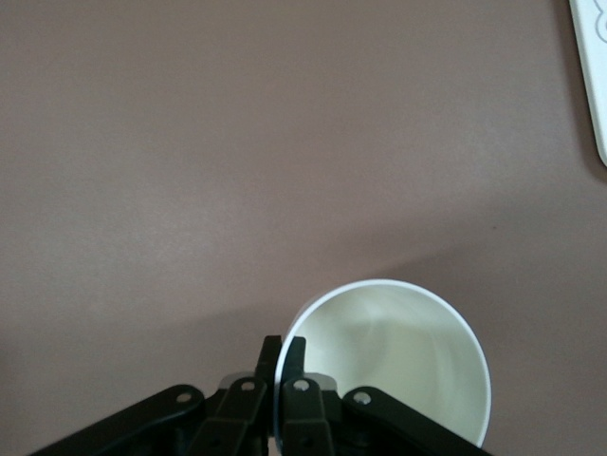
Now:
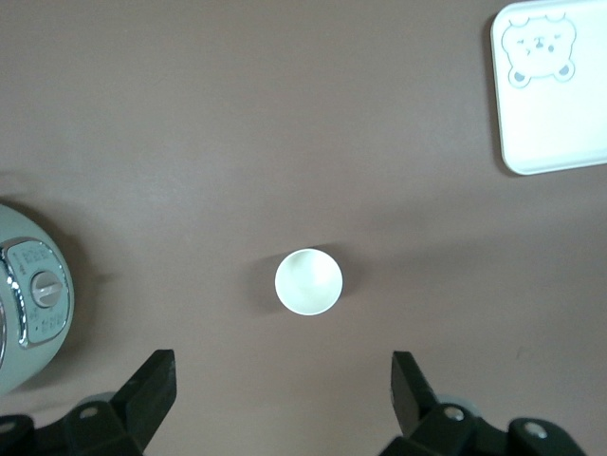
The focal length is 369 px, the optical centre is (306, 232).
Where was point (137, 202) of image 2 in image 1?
[14, 253]
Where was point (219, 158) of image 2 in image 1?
[142, 177]
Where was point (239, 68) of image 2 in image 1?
[170, 40]
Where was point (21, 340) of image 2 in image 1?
out of view
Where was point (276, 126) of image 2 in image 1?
[230, 124]
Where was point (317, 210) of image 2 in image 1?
[301, 253]
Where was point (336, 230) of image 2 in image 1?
[333, 284]
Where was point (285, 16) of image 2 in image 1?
out of view
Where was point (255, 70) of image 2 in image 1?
[195, 41]
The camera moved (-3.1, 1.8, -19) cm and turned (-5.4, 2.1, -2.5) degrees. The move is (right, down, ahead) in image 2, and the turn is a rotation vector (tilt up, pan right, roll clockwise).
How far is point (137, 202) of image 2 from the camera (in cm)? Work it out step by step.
Same point in image 1: (14, 253)
Lens distortion: small
Without the rotation = (14, 253) rotated by (5.4, -2.1, 2.5) degrees = (-9, 205)
Parallax in x = -9 − 137 = -146 px
Pixels from centre = -9 − 306 = -315 px
Depth = (focal length × move right − pixels from centre × move ahead) ÷ parallax = (369 × (-3.1) − (-315) × (-19)) ÷ (-146) = (-1143.9 − 5985) ÷ (-146) = -7128.9 ÷ (-146) = 48.8 cm
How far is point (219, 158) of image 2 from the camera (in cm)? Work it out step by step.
Same point in image 1: (142, 177)
Lens distortion: small
Without the rotation = (142, 177) rotated by (5.4, -2.1, 2.5) degrees = (125, 132)
Parallax in x = 125 − 219 = -94 px
Pixels from centre = 125 − 306 = -181 px
Depth = (focal length × move right − pixels from centre × move ahead) ÷ parallax = (369 × (-3.1) − (-181) × (-19)) ÷ (-94) = (-1143.9 − 3439) ÷ (-94) = -4582.9 ÷ (-94) = 48.8 cm
